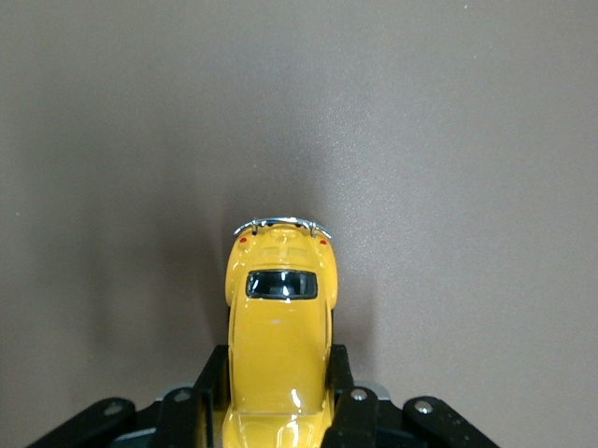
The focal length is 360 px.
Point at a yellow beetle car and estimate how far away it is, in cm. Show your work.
Position in the image: (281, 271)
Opposite edges: (229, 332), (331, 334)
Size in the image = √((331 − 229)² + (334 − 332)²) = 102 px
True size ≈ 3.8 cm
Depth = focal length × true size ÷ size in the image = 360 × 3.8 ÷ 102 = 13.4 cm
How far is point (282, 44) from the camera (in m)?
0.15
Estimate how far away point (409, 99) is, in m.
0.15
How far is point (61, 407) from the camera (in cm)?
15.8
